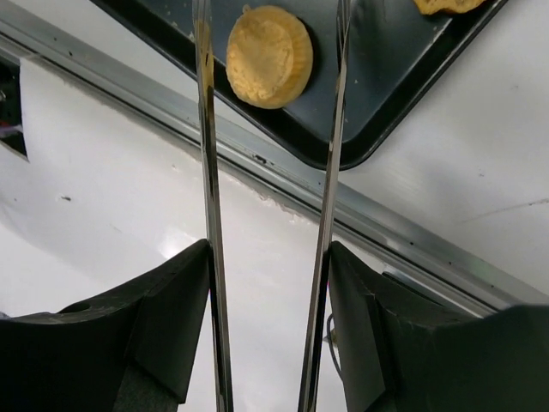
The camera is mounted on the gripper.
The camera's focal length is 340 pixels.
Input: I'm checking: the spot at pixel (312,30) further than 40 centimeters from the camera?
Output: No
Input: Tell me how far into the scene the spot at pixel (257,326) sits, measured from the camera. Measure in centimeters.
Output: About 39.8 centimeters from the camera.
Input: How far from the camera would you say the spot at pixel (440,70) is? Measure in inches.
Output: Depth: 8.1 inches.
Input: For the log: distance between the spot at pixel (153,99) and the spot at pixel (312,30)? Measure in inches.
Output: Straight line: 6.3 inches.
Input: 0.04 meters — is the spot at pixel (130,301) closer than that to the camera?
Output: No
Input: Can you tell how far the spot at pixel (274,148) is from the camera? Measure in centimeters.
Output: Maybe 29.9 centimeters.
